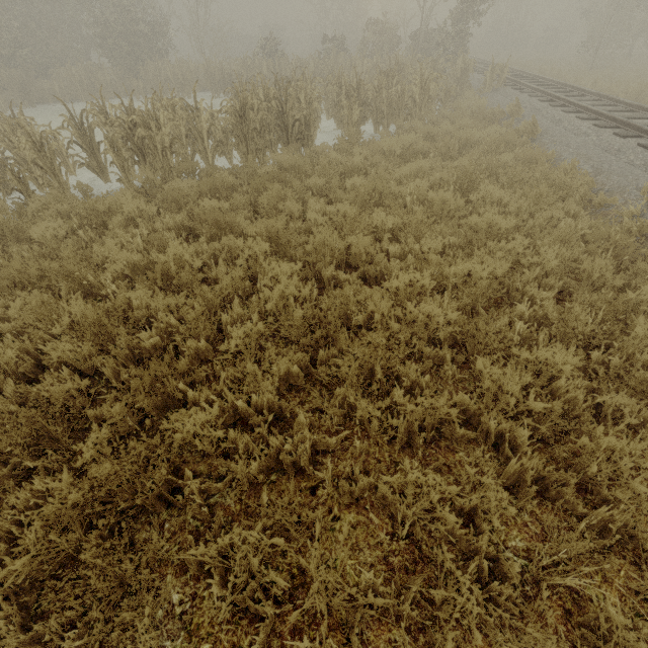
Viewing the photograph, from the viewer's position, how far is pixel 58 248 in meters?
5.57

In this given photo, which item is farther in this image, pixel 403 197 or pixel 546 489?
pixel 403 197

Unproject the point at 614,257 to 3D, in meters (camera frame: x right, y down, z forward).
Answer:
(4.25, -0.97, 4.75)

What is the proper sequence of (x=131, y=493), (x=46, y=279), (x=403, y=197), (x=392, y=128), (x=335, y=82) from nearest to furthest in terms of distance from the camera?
(x=131, y=493) < (x=46, y=279) < (x=403, y=197) < (x=335, y=82) < (x=392, y=128)

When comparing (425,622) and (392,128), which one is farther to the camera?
(392,128)

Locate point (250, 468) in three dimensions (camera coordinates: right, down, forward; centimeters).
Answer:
(-61, 119, 267)

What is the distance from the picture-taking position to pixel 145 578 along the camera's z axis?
222 cm

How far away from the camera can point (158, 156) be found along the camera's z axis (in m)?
7.68

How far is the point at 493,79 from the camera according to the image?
15.1 m

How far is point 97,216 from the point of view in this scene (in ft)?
20.2

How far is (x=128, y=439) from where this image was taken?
2879 mm

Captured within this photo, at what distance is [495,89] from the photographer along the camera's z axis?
589 inches

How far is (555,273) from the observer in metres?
4.66

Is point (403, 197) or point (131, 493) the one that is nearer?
point (131, 493)

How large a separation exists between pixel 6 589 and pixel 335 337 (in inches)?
121

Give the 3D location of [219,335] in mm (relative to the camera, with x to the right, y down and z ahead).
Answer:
(-1337, 149, 4133)

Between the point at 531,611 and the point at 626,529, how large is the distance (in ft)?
3.02

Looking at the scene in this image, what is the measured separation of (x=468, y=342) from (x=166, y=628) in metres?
3.51

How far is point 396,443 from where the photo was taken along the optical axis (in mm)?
3062

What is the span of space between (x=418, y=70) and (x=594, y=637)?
1606 centimetres

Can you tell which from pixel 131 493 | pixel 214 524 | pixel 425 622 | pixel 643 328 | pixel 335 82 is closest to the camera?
pixel 425 622

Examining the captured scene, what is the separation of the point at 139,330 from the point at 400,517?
11.7 feet

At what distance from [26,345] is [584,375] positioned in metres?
6.25
